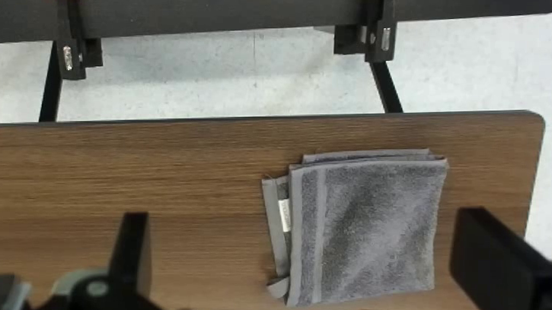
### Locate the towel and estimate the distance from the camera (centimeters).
[369, 230], 61.4 cm

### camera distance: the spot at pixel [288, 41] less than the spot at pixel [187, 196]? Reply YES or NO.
NO.

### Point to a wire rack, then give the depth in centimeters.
Can't see any wire rack.

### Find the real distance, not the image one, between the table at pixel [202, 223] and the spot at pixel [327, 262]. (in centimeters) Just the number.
14.5

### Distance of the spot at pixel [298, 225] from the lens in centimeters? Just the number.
61.0

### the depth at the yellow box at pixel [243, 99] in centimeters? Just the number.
Can't see any yellow box.

